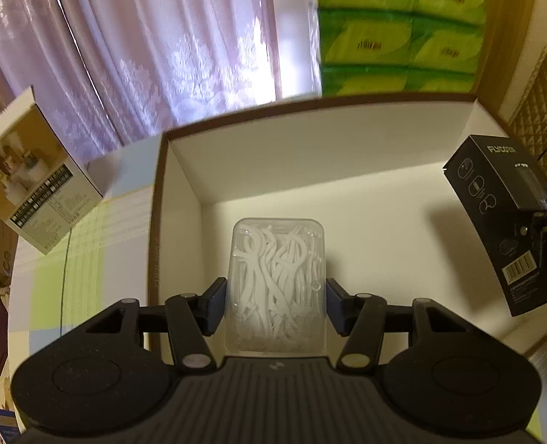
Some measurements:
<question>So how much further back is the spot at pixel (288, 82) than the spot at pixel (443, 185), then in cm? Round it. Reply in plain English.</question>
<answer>88 cm.</answer>
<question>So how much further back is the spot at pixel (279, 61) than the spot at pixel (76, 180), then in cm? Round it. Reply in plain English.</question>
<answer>79 cm.</answer>
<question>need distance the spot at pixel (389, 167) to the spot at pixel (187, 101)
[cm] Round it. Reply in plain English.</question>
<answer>Roughly 112 cm in a straight line.</answer>
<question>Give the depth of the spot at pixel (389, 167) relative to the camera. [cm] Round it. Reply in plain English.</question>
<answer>Looks like 31 cm.</answer>
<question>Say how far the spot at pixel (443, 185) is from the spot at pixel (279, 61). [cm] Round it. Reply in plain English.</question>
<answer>~105 cm</answer>
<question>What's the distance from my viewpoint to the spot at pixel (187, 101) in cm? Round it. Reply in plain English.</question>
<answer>About 115 cm from the camera.</answer>
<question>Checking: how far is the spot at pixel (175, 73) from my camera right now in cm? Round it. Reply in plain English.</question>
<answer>101 cm.</answer>
